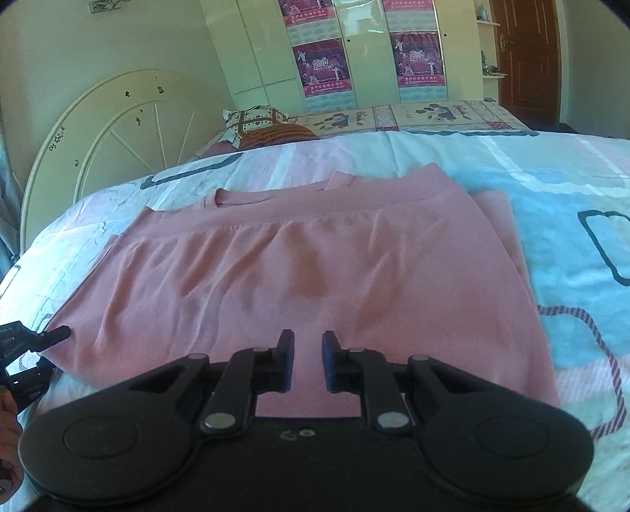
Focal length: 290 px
point column 157, row 199 depth (from camera): 0.48 m.
nearer of point column 477, row 85 and point column 87, row 239: Point column 87, row 239.
farthest of point column 517, row 84 and point column 147, row 117: Point column 517, row 84.
point column 540, row 122-point column 441, row 83 closer to camera: Point column 441, row 83.
point column 540, row 122 to point column 87, row 239 dist: 3.65 m.
distance from point column 147, row 117 to point column 517, row 84: 3.16 m.
est. distance point column 441, row 83 to point column 157, row 199: 2.30 m.
